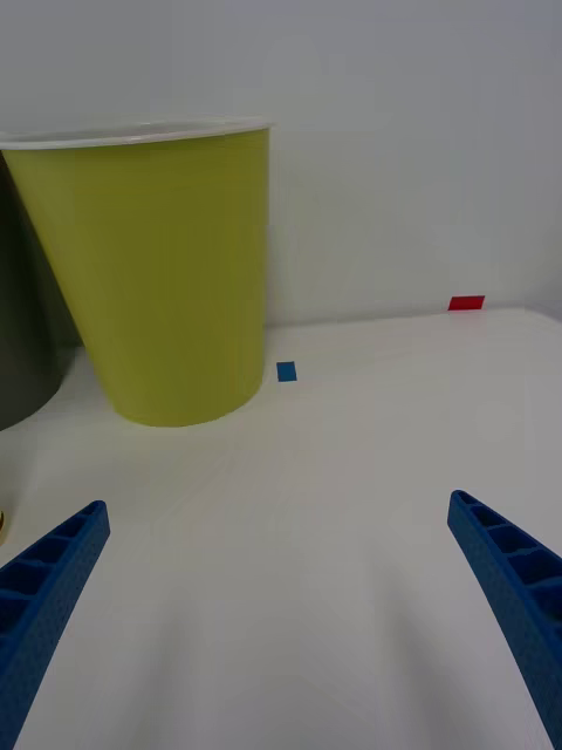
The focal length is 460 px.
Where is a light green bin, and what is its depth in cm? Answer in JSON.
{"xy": [163, 270], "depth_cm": 32.3}
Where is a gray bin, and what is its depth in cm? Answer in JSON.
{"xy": [22, 340], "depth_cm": 40.4}
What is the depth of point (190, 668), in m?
0.236
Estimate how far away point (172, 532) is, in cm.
31.1
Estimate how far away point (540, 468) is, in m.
0.345
